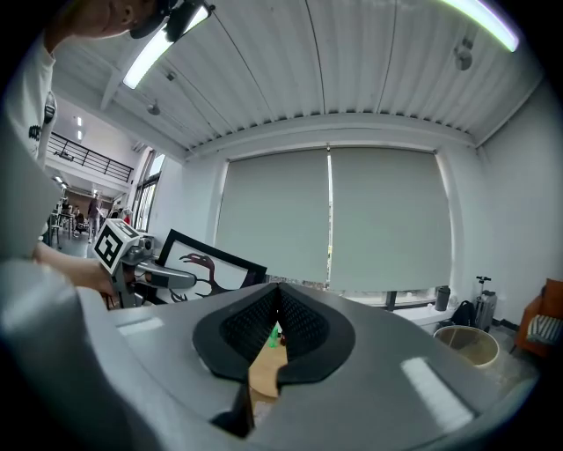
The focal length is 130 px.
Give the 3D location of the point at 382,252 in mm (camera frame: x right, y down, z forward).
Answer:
(1137, 359, 1280)

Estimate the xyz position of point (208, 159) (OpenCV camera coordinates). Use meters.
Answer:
(-1.312, -1.092, 2.083)

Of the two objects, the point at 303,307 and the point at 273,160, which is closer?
the point at 303,307

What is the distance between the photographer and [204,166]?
208.9 cm

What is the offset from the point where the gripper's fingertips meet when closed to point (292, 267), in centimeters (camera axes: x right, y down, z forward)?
(13.3, 51.4, 145.8)

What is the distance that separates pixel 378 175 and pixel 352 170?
13.66 inches

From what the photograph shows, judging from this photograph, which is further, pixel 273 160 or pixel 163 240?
pixel 163 240

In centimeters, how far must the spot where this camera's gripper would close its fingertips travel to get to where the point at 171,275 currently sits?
19.9

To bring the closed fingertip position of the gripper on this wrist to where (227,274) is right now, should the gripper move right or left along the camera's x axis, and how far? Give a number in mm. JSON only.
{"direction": "left", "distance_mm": 94}

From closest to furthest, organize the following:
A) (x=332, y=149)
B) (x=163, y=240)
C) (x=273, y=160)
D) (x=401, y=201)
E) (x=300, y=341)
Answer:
(x=300, y=341), (x=401, y=201), (x=332, y=149), (x=273, y=160), (x=163, y=240)

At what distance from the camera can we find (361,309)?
6.5cm

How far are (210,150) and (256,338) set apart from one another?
2.663m

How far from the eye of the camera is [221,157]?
2.029 m

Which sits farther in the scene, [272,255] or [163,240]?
[163,240]

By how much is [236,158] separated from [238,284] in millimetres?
2312

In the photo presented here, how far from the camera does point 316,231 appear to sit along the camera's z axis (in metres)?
1.550

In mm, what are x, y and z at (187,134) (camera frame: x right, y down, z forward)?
(-1682, -1543, 1822)

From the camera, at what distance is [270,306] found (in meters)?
0.091

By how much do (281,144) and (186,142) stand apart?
1.925m

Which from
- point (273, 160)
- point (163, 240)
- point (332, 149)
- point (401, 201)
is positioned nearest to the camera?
point (401, 201)

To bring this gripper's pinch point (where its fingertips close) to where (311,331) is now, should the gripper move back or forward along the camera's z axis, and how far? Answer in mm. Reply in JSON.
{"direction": "back", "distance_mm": 44}

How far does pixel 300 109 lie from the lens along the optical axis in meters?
1.452

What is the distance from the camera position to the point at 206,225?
1.850 metres

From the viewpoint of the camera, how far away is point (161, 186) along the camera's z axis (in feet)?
8.389

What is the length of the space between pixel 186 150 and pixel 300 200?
2.610 metres

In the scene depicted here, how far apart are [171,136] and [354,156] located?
314.2 centimetres

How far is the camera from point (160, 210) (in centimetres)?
239.7
